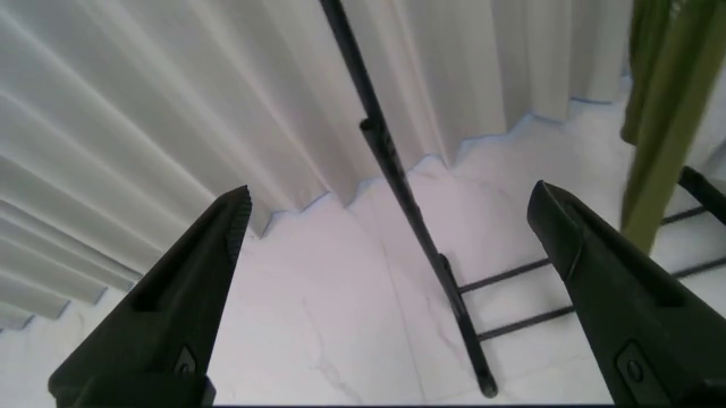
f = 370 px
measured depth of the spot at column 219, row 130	1099 mm
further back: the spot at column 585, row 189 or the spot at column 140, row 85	the spot at column 585, row 189
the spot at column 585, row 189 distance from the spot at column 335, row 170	794 mm
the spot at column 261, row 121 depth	1130 mm
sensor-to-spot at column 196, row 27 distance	887 mm
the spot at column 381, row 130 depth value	412 mm
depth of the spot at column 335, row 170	1297 mm
